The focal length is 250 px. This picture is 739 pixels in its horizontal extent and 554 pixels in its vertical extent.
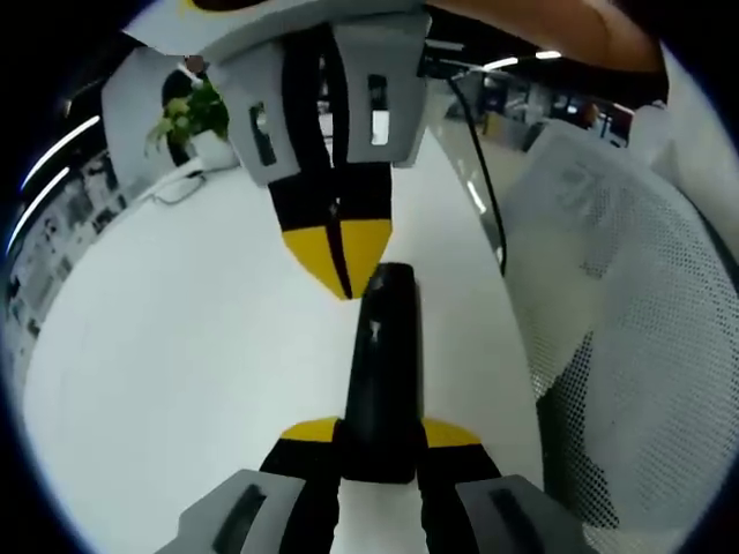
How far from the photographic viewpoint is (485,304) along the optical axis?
181 millimetres

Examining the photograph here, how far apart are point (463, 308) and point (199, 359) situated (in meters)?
0.209

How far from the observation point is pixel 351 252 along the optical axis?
10.0cm

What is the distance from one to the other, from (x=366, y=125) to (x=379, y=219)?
0.122 feet

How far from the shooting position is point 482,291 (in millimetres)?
190

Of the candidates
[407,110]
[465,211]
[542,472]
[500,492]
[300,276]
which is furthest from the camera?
[465,211]

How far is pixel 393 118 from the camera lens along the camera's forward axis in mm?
69

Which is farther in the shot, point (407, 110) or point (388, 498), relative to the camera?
point (388, 498)

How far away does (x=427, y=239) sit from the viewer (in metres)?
0.238

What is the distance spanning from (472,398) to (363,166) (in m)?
0.135

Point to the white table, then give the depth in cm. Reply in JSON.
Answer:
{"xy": [173, 346], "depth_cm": 15.2}

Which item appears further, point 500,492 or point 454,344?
point 454,344

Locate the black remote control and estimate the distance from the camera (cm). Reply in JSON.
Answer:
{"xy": [381, 369], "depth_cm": 12.7}

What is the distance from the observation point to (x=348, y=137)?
0.074 metres

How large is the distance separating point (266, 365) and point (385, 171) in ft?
0.454

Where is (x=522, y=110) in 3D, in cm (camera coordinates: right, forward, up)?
(293.8, 332.6, 392.7)

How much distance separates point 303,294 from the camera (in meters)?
0.190

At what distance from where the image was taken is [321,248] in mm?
99

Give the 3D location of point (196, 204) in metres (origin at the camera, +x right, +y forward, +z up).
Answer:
(-0.356, 0.347, 0.180)

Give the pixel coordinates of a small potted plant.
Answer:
[196,115]

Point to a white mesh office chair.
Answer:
(647, 346)
